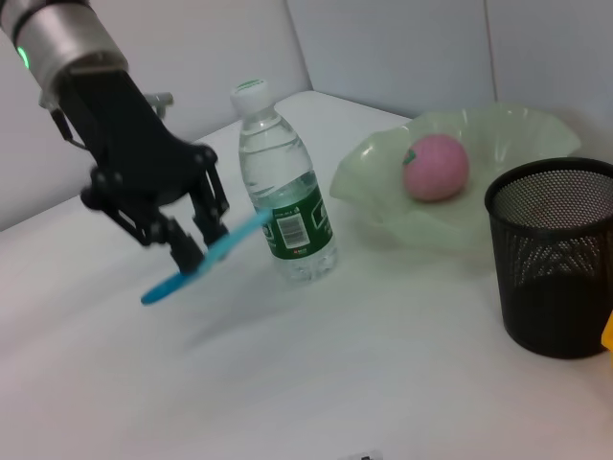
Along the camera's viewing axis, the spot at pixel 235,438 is 396 mm out.
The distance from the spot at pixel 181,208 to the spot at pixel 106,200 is 340 mm.
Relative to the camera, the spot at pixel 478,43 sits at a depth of 606 mm.
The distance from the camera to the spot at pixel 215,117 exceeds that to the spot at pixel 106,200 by 559 mm.
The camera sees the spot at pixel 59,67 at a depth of 382 mm.
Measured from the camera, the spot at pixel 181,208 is 731 mm away.
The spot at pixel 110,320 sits 561 mm from the camera.
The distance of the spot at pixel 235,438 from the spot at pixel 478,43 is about 455 mm.
